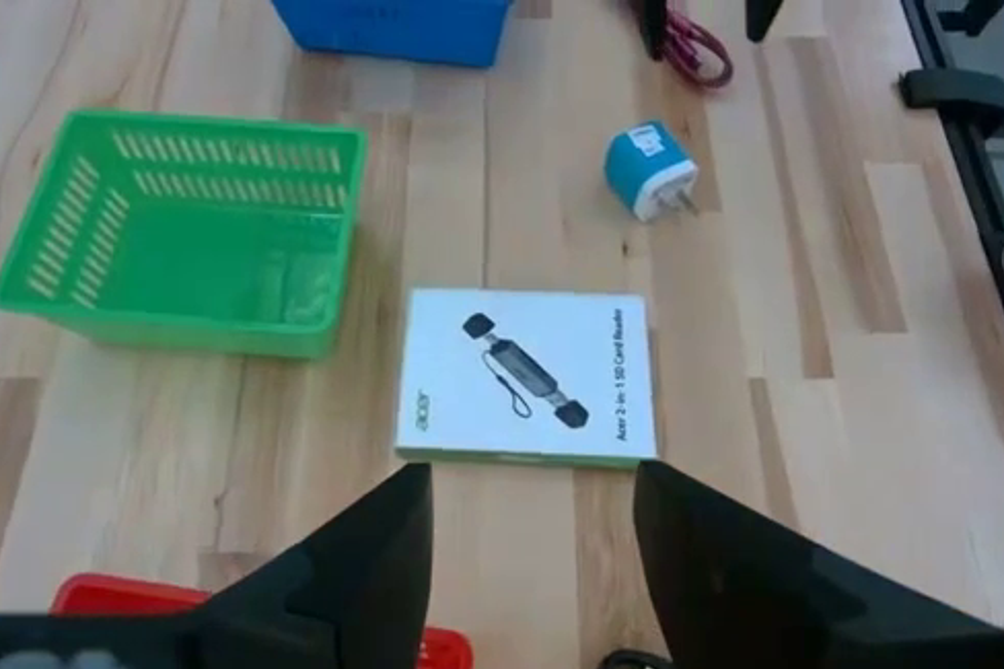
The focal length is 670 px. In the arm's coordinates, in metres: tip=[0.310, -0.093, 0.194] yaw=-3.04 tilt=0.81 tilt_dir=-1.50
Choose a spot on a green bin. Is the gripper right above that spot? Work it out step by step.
Green bin: pixel (180, 250)
Where the gripper would land: (491, 629)
Offset right in the image: about -0.170 m
Offset up in the image: about 0.195 m
Image right, in the arm's axes = (cos(yaw), sin(yaw)) = (cos(-3.04), sin(-3.04)) = (-0.995, -0.101)
Image up, in the arm's axes = (-sin(yaw), cos(yaw)) = (0.101, -0.995)
Move = offset right * image right + offset up * image up = -0.170 * (-0.995, -0.101) + 0.195 * (0.101, -0.995) = (0.189, -0.177) m
Target = tip + move = (0.310, -0.093) + (0.189, -0.177) = (0.499, -0.270) m
Distance to move = sqrt(0.189^2 + (-0.177)^2) = 0.259 m
Lined up (within 0.02 m)? 0.259 >= 0.02, so no
